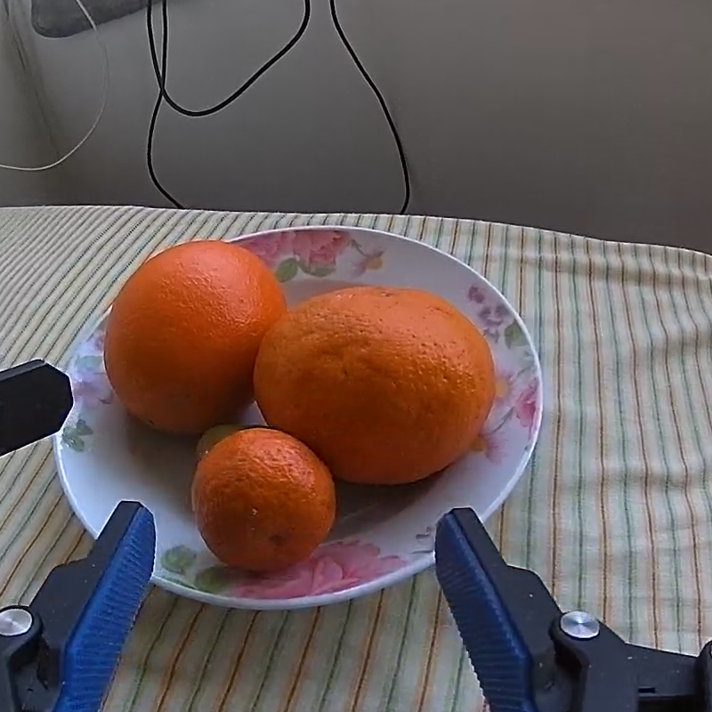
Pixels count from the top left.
> the tangerine, width
3.8 centimetres
> Which of the tangerine or the floral plate is the shorter distance from the camera?
the tangerine
